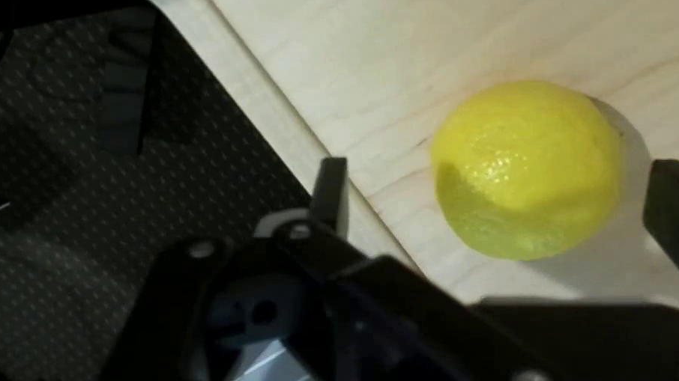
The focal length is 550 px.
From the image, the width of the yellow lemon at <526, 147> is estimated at 69 mm.
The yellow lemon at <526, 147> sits 200 mm from the camera.
